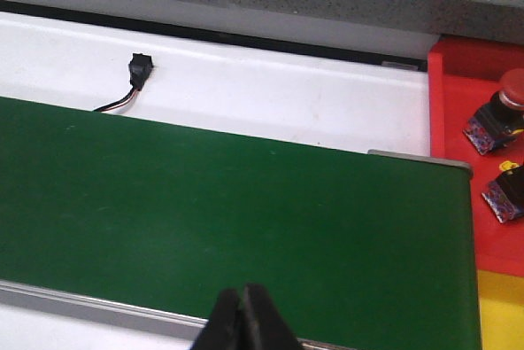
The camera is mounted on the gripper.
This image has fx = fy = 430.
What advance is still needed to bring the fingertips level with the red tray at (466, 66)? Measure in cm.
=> Approx. 37.5 centimeters.
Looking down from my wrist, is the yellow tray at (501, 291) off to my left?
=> No.
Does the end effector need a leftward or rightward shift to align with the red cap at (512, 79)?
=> For the red cap at (512, 79), it's right.
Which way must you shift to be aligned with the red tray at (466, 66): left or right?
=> Right for the red tray at (466, 66).
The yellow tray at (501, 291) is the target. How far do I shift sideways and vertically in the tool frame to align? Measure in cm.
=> It's 19.9 centimeters to the right and 11.3 centimeters down.
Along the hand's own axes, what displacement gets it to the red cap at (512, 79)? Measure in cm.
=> The hand-frame displacement from the fingertips to the red cap at (512, 79) is 22.1 centimeters to the right, 3.9 centimeters up and 27.7 centimeters forward.
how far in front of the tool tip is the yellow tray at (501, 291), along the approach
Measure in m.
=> It's 0.197 meters.
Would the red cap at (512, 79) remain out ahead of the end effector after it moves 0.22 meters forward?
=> Yes.
